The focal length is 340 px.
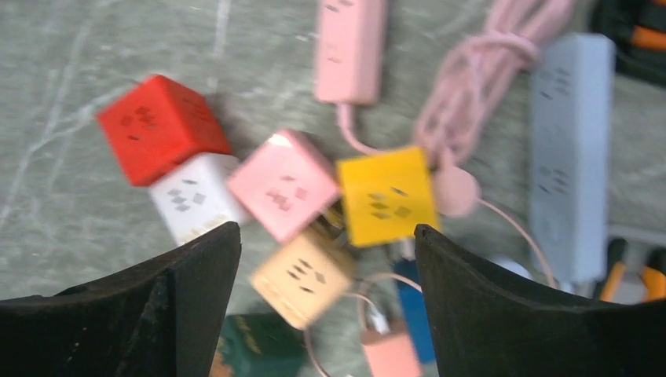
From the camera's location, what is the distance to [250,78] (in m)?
0.288

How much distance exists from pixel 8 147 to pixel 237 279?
0.248 meters

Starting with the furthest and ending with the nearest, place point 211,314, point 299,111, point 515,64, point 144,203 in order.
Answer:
1. point 144,203
2. point 299,111
3. point 515,64
4. point 211,314

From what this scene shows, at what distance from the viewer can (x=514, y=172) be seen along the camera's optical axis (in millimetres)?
278

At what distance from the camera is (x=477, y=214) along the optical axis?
0.935ft

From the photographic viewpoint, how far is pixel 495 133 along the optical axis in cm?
27.5

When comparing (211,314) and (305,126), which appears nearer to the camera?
(211,314)

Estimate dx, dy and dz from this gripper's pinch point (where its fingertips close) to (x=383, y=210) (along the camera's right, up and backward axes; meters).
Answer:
(0.035, 0.003, -0.077)

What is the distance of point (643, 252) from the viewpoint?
0.268 m

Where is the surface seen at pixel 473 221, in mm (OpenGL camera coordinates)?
(113, -29, -286)

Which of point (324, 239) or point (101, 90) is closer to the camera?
point (324, 239)

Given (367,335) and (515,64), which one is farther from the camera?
(367,335)

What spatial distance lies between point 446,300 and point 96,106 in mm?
338

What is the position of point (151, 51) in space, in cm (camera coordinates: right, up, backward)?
(-16.3, 11.7, -29.2)

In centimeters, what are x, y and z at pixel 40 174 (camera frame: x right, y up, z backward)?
(-28.0, 1.1, -31.6)

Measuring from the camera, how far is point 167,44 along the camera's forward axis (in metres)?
0.290

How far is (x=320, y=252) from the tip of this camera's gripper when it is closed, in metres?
0.097

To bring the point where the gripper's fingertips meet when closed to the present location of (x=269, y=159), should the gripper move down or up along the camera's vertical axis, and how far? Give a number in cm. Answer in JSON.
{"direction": "up", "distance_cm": 3.8}

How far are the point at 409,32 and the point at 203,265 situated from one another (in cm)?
24.3

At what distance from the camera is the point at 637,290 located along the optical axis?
0.262m

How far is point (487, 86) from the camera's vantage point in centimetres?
23.8

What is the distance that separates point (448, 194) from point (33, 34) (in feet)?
1.251

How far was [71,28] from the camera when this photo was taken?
0.971ft

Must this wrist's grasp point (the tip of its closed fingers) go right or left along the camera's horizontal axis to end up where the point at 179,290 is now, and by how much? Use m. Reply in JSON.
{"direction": "left", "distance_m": 0.037}

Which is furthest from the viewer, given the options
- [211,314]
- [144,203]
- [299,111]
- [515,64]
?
[144,203]

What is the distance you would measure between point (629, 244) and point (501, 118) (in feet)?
0.469

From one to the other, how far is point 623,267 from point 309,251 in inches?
9.93
